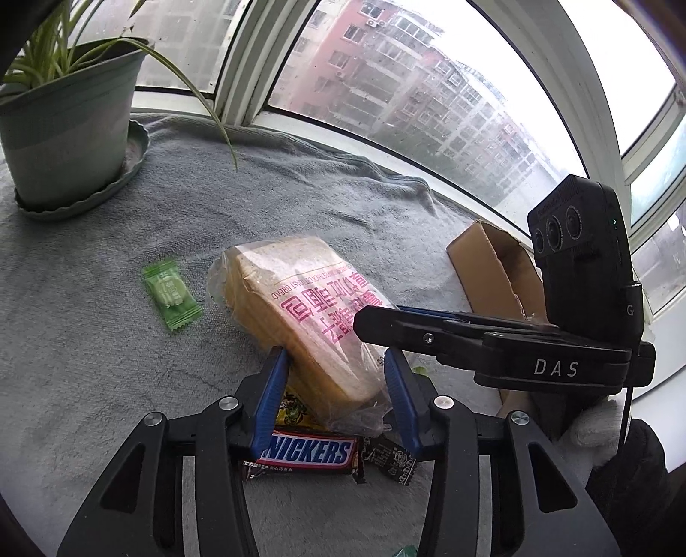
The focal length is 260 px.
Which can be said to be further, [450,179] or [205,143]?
[450,179]

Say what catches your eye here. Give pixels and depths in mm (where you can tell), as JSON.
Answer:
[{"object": "yellow packet", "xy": [294, 411], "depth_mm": 134}, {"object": "green candy", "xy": [172, 296], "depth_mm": 137}, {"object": "potted spider plant", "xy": [68, 129]}, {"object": "dark candy", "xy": [388, 460], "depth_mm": 140}, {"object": "grey towel", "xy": [107, 343]}, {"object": "open cardboard box", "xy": [493, 265], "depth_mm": 259}]

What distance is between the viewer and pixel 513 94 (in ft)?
0.884

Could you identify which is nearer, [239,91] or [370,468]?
[370,468]

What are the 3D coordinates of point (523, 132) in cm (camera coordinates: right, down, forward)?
(34.1, -28.1, 33.6)

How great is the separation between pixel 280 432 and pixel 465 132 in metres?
0.464

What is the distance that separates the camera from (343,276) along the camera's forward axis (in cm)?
15.5

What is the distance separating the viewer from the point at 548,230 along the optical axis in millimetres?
124

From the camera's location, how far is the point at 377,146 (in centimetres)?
35.4

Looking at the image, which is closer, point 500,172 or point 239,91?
point 239,91

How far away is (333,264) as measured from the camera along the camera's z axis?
15.8 centimetres

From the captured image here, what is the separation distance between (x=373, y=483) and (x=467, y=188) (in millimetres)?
512

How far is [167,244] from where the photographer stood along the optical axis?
0.502 feet

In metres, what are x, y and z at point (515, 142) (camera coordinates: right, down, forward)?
(0.331, -0.267, 0.358)

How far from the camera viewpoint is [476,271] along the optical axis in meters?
0.282

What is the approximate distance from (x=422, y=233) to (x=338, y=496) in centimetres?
29.9

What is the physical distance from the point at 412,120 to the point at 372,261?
0.818ft

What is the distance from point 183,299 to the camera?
5.55 inches
